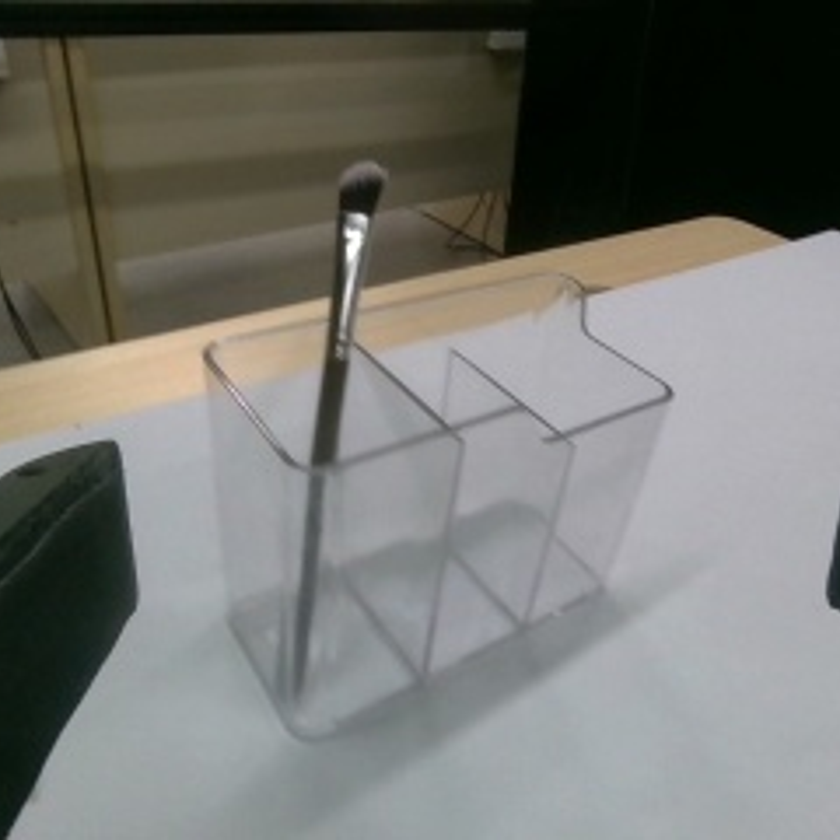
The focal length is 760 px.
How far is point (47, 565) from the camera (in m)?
0.070
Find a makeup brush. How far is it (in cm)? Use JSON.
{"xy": [362, 183], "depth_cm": 20.7}
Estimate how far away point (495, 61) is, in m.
1.748
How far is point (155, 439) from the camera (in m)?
0.325
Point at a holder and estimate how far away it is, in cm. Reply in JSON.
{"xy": [474, 491], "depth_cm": 19.4}
